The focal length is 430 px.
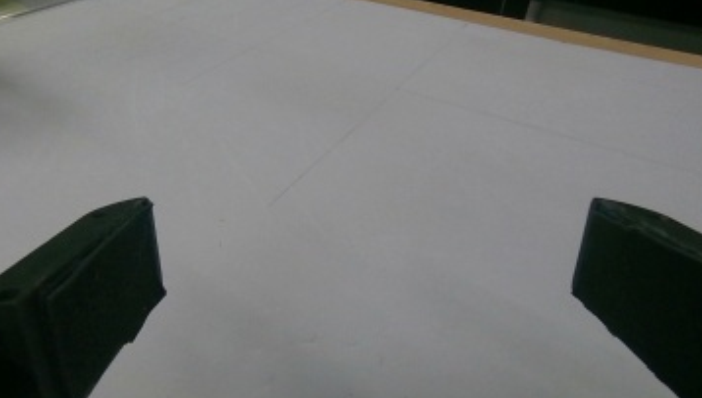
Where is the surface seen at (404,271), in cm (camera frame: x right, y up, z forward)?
(2.1, -2.8, 16.6)

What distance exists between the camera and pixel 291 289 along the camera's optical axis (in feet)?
0.512

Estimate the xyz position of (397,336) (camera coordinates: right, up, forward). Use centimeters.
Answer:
(1.5, -4.7, 14.5)

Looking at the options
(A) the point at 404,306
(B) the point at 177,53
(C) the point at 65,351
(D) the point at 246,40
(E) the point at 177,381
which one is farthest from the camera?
(D) the point at 246,40

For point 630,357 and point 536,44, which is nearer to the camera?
point 630,357

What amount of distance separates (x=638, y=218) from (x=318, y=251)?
4.41 inches

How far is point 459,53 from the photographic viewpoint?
322 mm

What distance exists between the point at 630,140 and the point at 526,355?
0.165 metres

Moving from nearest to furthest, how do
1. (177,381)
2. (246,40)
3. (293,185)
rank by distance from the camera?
(177,381) < (293,185) < (246,40)

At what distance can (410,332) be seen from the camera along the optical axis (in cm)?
14.6

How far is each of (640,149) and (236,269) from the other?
0.222m

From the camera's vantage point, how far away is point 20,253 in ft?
0.524

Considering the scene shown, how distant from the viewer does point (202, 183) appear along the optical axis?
0.197 metres

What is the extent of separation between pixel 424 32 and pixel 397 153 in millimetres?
177

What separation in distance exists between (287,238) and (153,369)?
0.069 metres

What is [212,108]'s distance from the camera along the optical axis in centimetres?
24.8

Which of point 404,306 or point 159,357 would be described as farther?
point 404,306

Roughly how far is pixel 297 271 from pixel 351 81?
161 mm

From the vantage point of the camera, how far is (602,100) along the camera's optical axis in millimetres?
277

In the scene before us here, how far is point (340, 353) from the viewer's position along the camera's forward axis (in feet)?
0.454

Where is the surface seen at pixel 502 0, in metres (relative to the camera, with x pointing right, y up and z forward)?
(0.510, 0.667, 1.456)

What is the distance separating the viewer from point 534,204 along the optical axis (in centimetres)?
19.9
